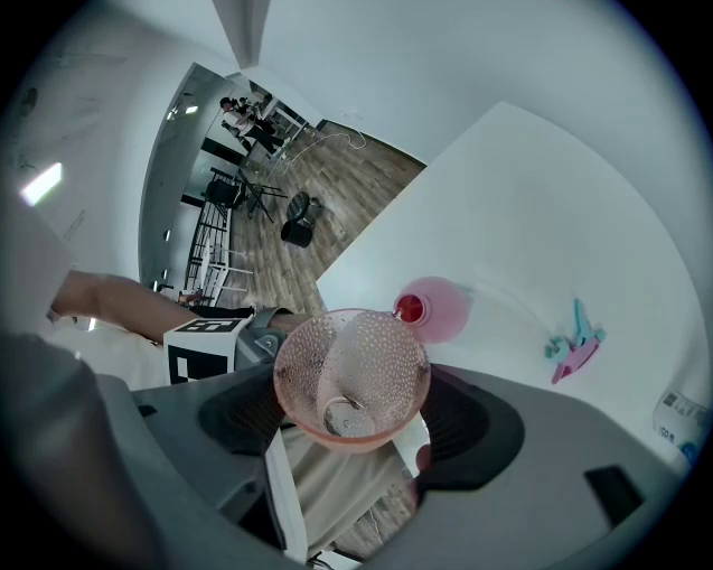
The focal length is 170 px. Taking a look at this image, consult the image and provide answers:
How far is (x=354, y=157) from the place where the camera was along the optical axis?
159.3 centimetres

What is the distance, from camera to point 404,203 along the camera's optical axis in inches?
12.03

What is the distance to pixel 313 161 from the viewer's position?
6.762 feet

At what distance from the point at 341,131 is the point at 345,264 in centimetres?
249.1

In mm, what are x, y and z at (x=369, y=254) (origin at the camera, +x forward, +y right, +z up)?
(338, 27, 61)

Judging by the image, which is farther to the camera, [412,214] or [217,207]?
[217,207]

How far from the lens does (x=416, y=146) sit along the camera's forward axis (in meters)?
0.866

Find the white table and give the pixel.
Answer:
(536, 212)

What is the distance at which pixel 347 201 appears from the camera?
1549 mm

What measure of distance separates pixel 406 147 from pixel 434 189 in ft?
3.662

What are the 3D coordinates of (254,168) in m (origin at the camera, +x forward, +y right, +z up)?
(4.026, -3.051, 3.497)

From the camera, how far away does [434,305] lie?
0.127 metres

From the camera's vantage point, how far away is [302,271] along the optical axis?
1779 millimetres

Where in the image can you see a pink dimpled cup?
(352,374)

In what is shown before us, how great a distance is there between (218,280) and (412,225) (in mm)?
4448

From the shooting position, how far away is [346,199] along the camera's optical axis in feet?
5.102

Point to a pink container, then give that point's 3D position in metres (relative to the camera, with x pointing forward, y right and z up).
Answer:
(441,308), at (0.133, 0.071, -0.020)

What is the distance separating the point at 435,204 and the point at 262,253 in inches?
109.19

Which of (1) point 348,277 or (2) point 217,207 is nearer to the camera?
(1) point 348,277

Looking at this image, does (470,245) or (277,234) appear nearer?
(470,245)
